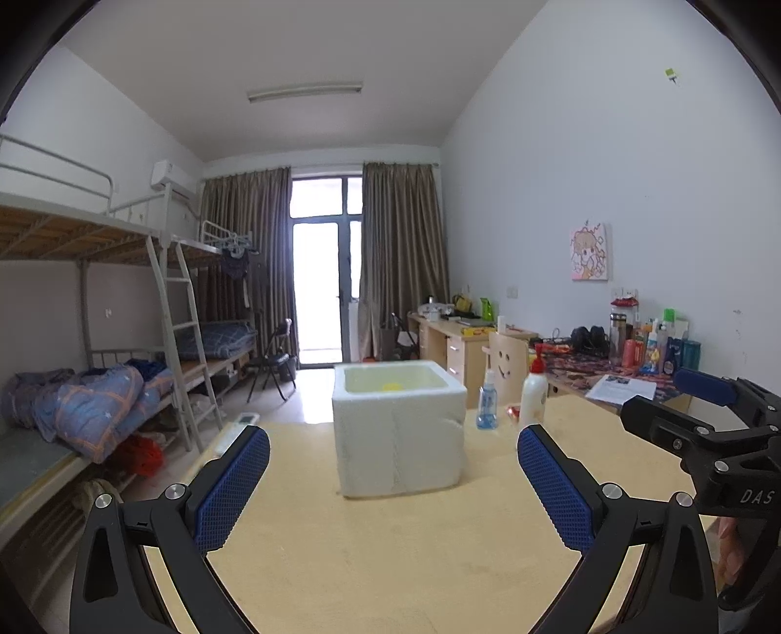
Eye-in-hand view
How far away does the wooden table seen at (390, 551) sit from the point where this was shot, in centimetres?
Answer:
28.9 centimetres
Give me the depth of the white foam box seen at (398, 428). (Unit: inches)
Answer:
14.9 inches
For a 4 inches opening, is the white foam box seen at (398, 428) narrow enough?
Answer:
no
